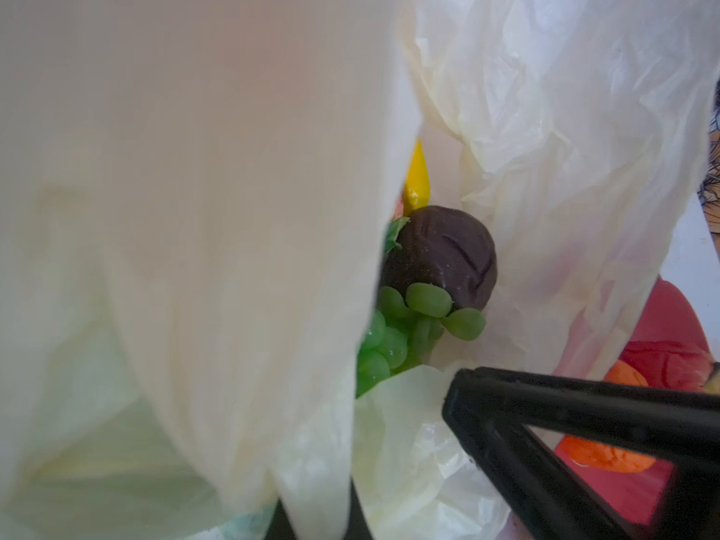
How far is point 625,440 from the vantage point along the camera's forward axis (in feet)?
0.285

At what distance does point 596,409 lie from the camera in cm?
9.1

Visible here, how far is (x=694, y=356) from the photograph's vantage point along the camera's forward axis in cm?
24.6

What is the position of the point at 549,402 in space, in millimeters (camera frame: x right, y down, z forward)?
(53, 35, 99)

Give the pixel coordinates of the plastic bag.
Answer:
(171, 185)

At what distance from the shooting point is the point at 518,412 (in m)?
0.104

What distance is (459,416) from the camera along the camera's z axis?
0.376 ft

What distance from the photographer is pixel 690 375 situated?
0.240 meters

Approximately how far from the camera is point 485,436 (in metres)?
0.108

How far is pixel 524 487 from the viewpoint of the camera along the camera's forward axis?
9.8 centimetres
